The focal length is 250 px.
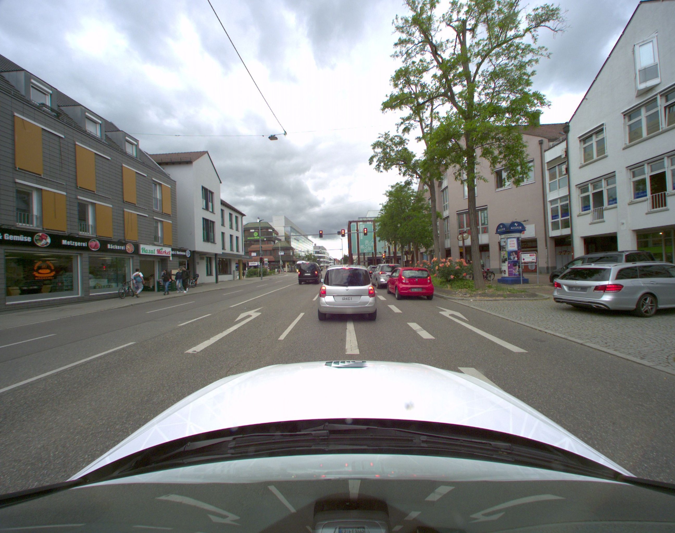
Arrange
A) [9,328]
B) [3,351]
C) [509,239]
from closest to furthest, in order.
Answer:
[3,351]
[9,328]
[509,239]

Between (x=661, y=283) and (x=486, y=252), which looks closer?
(x=661, y=283)

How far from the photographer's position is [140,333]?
19.6 ft

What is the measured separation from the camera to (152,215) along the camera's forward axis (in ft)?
60.0

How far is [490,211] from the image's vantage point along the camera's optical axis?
2643cm

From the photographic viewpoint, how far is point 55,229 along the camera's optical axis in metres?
12.0

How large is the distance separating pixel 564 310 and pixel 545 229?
63.9 ft

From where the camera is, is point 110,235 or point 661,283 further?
point 110,235

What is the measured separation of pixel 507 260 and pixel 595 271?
34.4ft

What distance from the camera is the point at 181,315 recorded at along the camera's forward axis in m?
8.31

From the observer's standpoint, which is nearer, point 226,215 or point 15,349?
point 15,349

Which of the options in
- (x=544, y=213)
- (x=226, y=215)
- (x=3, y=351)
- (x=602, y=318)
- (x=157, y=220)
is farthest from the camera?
(x=226, y=215)

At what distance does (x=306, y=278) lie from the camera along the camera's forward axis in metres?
20.9

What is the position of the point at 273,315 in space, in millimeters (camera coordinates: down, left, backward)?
(1560, 2126, -7841)

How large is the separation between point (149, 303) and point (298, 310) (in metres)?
9.82

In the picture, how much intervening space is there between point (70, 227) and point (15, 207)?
217 cm

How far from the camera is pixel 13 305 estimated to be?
10.4 m

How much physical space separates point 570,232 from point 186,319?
1071 inches

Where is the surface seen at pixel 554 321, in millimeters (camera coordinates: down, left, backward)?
(1442, -5456, -6493)

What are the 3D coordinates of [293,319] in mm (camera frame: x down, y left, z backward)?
(1527, 1385, -7151)

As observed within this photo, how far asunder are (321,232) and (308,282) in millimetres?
14536

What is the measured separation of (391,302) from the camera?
34.4 ft

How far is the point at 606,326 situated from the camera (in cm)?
596
